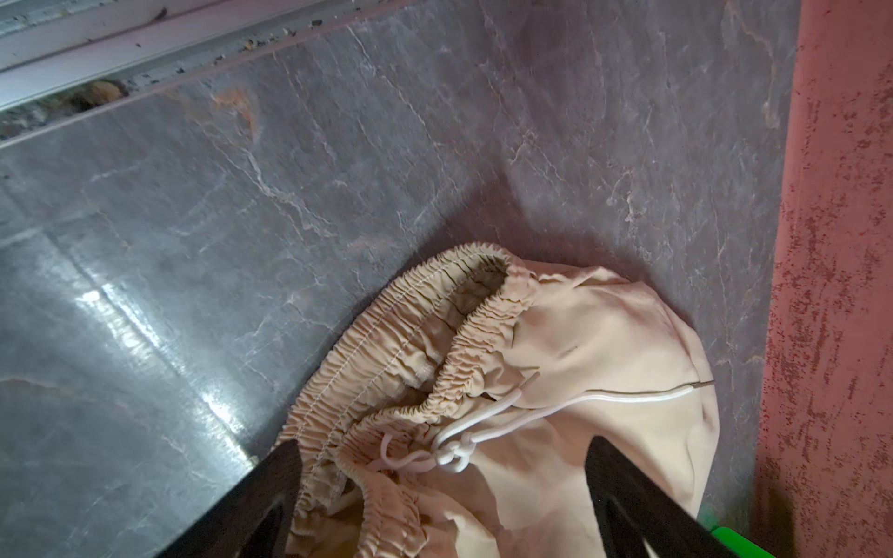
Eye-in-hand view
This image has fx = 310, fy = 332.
Measured from the fingertips, the white drawstring is 11.2 centimetres away.
